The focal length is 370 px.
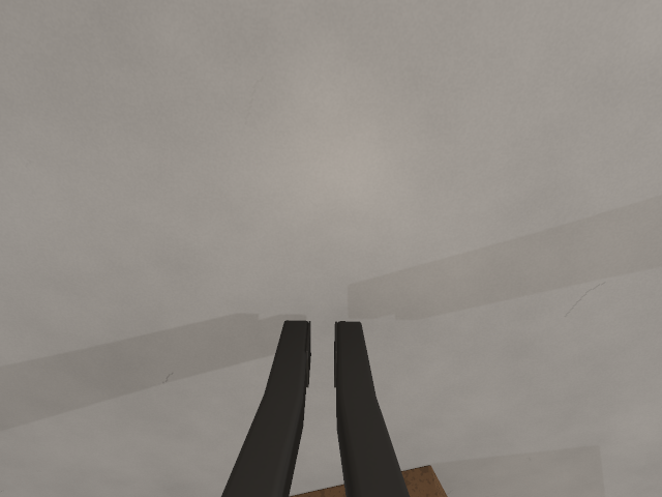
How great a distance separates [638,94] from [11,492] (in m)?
0.328

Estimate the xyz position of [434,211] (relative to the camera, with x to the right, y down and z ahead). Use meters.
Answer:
(0.032, -0.011, 0.115)

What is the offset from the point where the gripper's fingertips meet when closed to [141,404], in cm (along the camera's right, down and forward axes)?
(-8.1, 3.8, 3.6)

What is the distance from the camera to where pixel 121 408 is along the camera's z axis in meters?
0.165

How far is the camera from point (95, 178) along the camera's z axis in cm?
11.0

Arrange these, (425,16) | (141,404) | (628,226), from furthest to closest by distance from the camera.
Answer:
(141,404), (628,226), (425,16)

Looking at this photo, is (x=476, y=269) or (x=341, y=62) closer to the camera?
(x=341, y=62)

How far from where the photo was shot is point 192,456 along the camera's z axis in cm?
18.4

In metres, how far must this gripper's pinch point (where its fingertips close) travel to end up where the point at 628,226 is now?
0.105

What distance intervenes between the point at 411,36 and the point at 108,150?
0.088 m

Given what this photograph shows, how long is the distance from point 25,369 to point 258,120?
0.145 m

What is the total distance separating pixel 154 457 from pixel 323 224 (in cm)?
15.6

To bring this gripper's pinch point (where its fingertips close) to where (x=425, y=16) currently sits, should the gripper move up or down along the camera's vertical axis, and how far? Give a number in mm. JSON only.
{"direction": "up", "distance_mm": 87}

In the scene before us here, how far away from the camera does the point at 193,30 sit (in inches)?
3.55

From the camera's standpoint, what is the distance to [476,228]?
0.118 meters

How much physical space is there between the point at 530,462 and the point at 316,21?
214mm

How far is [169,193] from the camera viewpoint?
0.112m

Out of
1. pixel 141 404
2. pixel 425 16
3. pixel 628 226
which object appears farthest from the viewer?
pixel 141 404

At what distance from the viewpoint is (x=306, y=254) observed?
0.123 m

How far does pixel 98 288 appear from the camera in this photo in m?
0.131

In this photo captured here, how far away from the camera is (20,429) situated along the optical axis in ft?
0.570

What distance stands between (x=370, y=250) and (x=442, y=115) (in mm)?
46

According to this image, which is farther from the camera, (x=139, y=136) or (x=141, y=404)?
(x=141, y=404)

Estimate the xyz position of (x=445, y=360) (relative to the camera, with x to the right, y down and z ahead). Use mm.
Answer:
(46, 45, 148)

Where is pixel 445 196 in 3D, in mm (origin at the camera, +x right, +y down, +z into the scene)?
(35, -16, 112)

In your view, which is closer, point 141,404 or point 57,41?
point 57,41

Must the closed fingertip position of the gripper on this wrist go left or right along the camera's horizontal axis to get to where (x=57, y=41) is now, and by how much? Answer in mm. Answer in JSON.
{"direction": "left", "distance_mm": 65}
